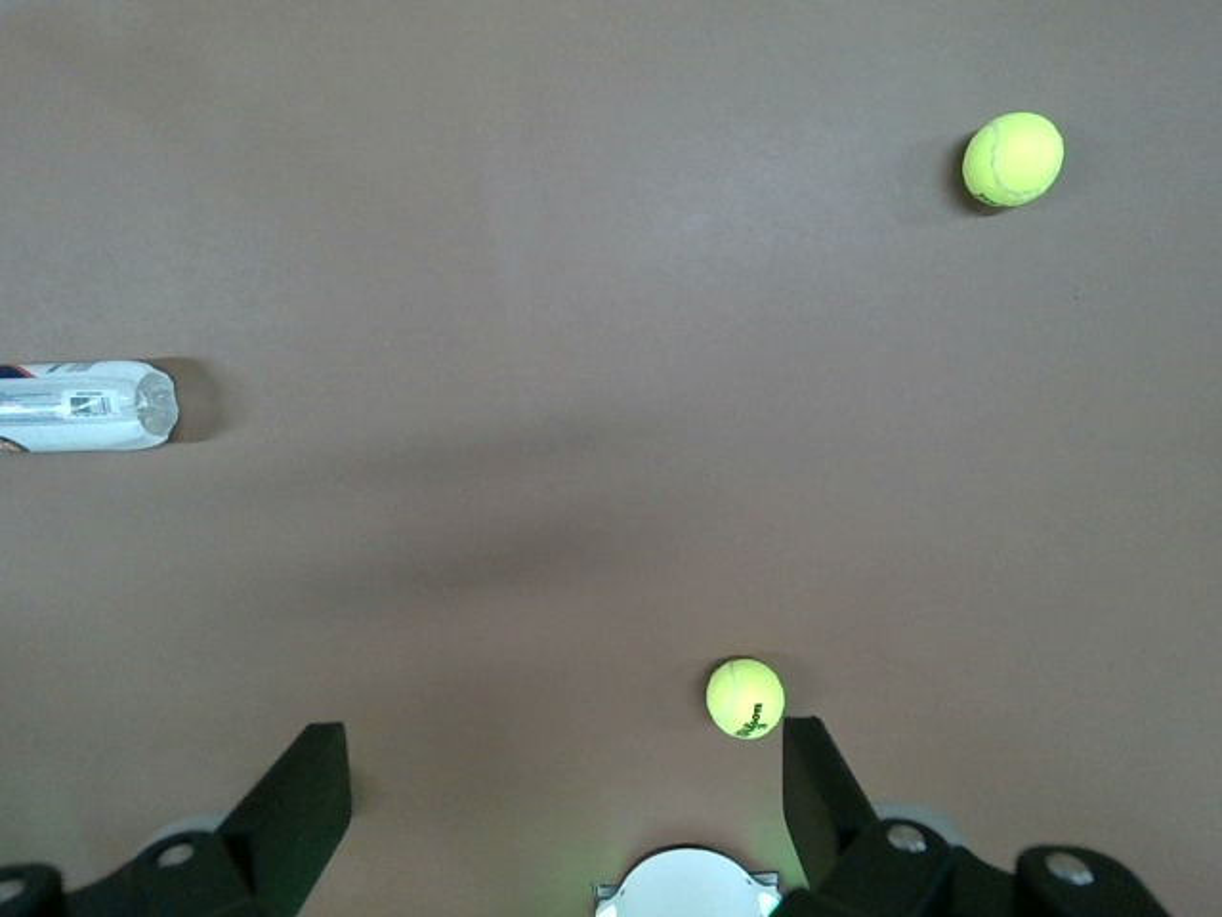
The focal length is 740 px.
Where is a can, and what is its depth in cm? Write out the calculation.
Position in the image: (86, 407)
Opposite edges: (90, 363), (90, 451)
Span in the image = 451 - 363 = 88 px
Actual span ≈ 7.2 cm
Distance = focal length · actual span / span in the image = 740 · 7.2 / 88 = 60.5 cm
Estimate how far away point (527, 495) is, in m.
0.659
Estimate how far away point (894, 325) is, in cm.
61.3
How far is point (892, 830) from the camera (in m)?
0.106
